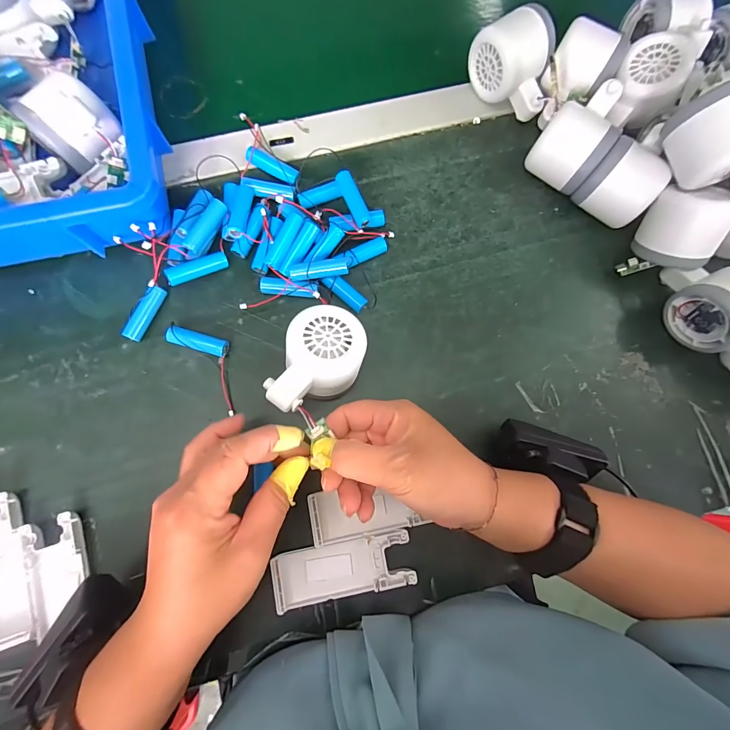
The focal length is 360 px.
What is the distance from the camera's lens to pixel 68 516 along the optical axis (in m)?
0.274

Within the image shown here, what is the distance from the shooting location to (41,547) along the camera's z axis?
0.274 meters

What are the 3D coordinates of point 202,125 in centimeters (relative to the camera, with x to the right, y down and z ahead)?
(-15.5, -22.9, 34.6)

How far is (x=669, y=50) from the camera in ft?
1.011

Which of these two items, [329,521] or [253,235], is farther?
[253,235]

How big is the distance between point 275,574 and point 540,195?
40.8 cm

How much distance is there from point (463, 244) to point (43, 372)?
381mm

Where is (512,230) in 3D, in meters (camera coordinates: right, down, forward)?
(0.140, -0.128, 0.344)

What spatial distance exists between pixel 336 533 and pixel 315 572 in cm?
3.3

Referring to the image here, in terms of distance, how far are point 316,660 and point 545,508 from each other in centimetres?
17.8

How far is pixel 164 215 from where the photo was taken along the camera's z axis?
1.026 ft

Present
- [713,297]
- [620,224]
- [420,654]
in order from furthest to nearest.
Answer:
[620,224] > [713,297] > [420,654]

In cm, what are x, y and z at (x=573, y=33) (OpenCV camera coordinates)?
(18.1, -28.8, 31.5)

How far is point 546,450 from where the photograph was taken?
10.03 inches

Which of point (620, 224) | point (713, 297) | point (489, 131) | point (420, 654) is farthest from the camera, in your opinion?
point (489, 131)

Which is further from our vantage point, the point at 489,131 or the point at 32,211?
the point at 489,131

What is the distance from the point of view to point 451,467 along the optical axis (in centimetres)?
22.1

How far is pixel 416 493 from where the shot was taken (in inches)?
8.44

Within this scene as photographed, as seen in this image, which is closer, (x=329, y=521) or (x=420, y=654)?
(x=420, y=654)

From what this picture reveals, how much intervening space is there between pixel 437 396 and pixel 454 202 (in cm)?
18.7

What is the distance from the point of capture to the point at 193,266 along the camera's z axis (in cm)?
30.8

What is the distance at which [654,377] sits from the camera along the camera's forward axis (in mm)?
321

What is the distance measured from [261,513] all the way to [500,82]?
16.16 inches
